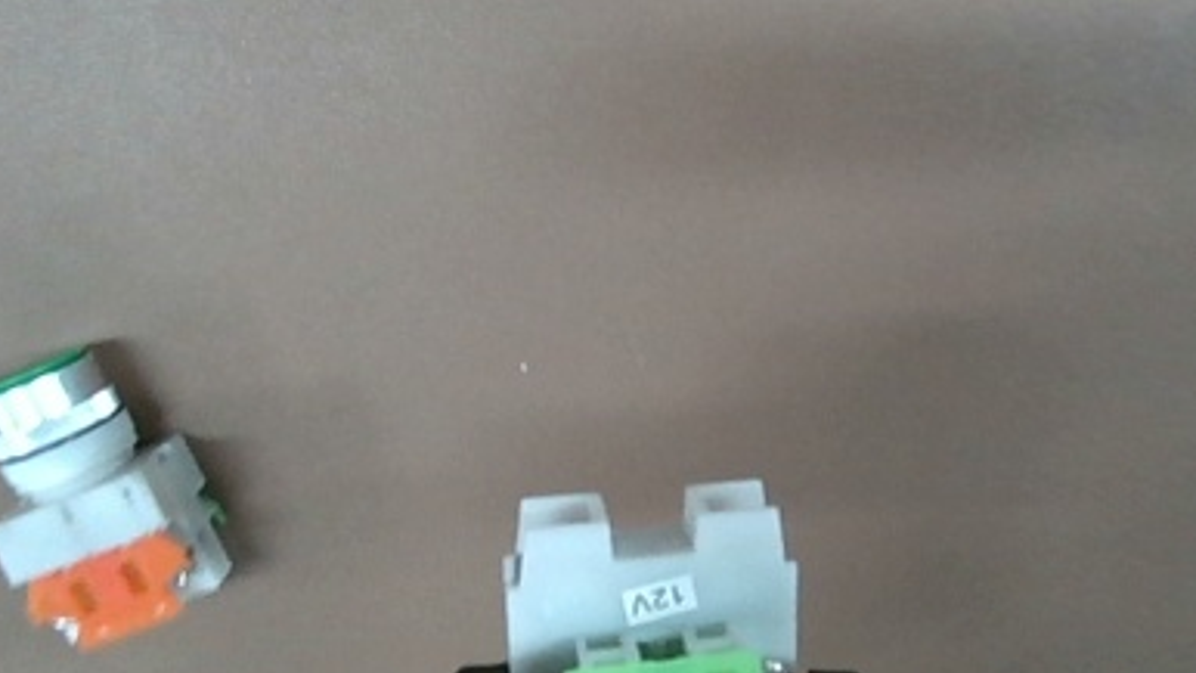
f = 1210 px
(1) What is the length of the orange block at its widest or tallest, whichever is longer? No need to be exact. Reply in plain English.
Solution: The span of the orange block along its longest direction is 3 cm.
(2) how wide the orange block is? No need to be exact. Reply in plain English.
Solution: The physical width of the orange block comes out to 2 cm.
